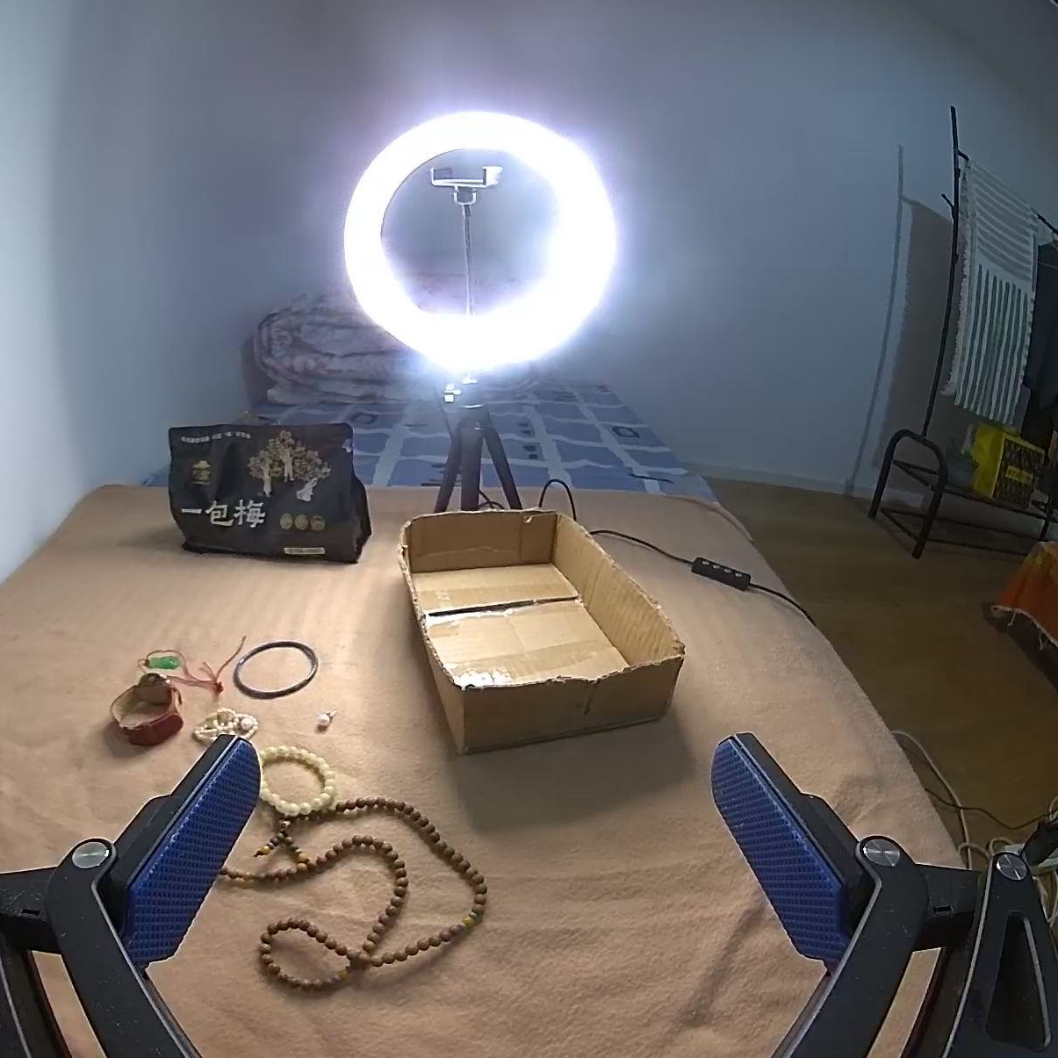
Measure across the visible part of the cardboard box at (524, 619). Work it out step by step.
Real size ≈ 18.8 cm
Opposite edges: (423, 638), (648, 598)
Apparent size = √((648 − 423)² + (638 − 598)²) = 229 px
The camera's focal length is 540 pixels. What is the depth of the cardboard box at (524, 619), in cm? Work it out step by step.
Depth = focal length × real size / apparent size = 540 × 18.8 / 229 = 44.3 cm
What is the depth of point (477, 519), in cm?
53.8
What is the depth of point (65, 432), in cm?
59.6
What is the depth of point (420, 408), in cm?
119.0
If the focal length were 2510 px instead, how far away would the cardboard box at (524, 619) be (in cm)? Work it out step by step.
Depth = focal length × real size / apparent size = 2510 × 18.8 / 229 = 206.1 cm
